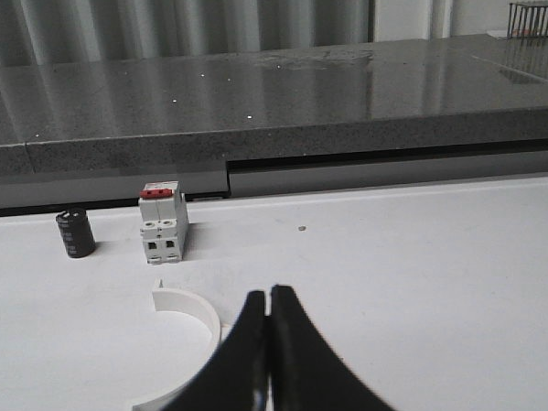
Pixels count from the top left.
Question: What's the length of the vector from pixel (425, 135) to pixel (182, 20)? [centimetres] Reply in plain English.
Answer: distance from pixel (425, 135) to pixel (182, 20) is roughly 70.6 cm

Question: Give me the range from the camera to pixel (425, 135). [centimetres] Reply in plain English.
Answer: From the viewpoint of this photo, pixel (425, 135) is 55.3 cm away.

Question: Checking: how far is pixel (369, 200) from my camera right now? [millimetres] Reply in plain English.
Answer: The estimated depth of pixel (369, 200) from the camera is 567 mm.

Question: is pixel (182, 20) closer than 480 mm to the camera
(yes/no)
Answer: no

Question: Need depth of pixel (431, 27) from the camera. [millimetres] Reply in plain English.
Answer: In camera coordinates, pixel (431, 27) has a depth of 1073 mm.

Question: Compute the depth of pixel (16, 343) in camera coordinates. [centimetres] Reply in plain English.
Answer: The camera is separated from pixel (16, 343) by 37.8 cm.

